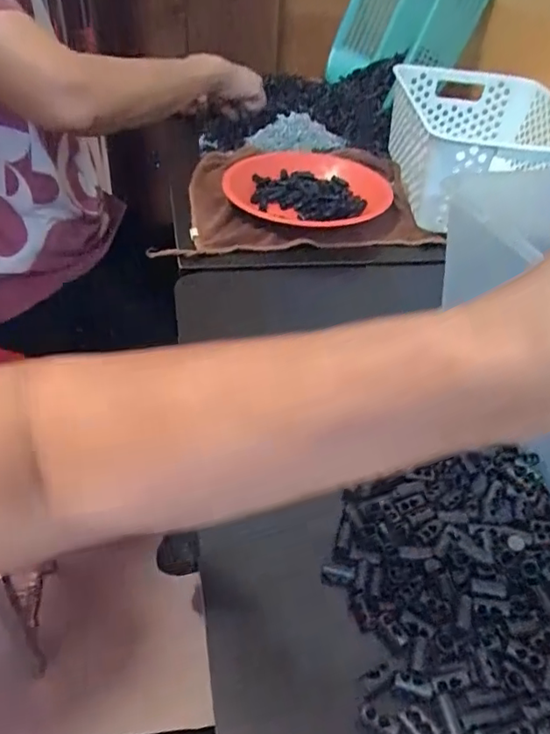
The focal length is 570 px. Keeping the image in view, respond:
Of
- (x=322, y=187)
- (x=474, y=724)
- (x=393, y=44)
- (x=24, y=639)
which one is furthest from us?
(x=393, y=44)

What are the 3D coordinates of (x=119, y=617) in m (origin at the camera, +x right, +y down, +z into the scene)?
(-0.267, 0.431, 0.985)

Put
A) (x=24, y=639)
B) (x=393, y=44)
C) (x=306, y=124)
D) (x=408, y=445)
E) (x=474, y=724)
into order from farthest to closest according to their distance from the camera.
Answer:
(x=393, y=44) → (x=24, y=639) → (x=306, y=124) → (x=474, y=724) → (x=408, y=445)

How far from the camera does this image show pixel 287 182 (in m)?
0.720

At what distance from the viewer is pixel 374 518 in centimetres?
34.0

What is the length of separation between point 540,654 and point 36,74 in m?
0.683

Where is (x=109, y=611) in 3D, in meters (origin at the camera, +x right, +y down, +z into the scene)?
(-0.283, 0.420, 0.982)

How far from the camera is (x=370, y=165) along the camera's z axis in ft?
2.456

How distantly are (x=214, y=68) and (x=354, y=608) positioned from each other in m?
0.748

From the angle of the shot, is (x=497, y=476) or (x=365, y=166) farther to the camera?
(x=365, y=166)

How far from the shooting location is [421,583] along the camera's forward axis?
310mm

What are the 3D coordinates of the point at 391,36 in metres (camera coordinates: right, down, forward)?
(0.263, -0.751, 1.300)

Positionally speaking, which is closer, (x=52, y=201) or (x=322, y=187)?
(x=322, y=187)

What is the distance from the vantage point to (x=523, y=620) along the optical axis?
0.294 metres

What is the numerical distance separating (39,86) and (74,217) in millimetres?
276

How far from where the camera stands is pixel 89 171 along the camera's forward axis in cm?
94.6

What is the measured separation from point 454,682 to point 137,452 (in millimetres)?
189

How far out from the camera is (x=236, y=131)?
988 millimetres

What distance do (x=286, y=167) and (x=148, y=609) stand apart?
29.90 inches

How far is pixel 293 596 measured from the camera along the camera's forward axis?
12.55 inches

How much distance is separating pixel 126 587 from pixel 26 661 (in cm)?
19.5

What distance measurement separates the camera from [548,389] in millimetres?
175

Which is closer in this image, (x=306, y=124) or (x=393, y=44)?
(x=306, y=124)
